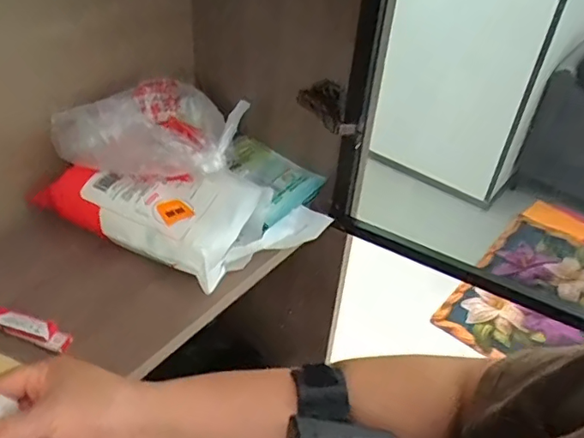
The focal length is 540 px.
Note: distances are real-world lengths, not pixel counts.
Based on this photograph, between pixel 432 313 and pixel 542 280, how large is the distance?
617 mm

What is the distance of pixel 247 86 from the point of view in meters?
0.742

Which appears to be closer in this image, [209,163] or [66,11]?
[209,163]

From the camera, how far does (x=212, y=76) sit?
0.766 meters

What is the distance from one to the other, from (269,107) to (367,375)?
449mm

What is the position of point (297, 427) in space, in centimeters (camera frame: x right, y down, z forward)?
(0.3, 12.9, 33.4)

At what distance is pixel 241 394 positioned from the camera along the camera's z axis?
36.8cm

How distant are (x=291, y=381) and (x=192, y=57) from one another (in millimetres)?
531

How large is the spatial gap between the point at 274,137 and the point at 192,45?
0.571 ft

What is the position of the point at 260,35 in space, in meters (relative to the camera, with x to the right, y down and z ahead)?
(-0.040, -0.227, 0.666)

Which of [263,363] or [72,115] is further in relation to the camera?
[263,363]

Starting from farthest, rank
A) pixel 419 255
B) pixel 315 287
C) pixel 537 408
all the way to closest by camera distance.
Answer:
pixel 315 287 > pixel 419 255 > pixel 537 408

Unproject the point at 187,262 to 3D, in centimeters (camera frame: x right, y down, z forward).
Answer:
(-10.9, 4.5, 55.2)

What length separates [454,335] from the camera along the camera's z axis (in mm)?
2452

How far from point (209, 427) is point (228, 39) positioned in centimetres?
51.4

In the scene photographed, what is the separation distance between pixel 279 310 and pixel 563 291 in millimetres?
2175

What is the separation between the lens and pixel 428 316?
8.250ft

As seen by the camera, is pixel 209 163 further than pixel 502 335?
No

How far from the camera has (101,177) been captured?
597 mm

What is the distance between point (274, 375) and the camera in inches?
15.15

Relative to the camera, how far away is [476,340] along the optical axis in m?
2.458

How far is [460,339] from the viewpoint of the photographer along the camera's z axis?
2445 millimetres

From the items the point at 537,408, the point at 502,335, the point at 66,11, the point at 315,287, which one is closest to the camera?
the point at 537,408
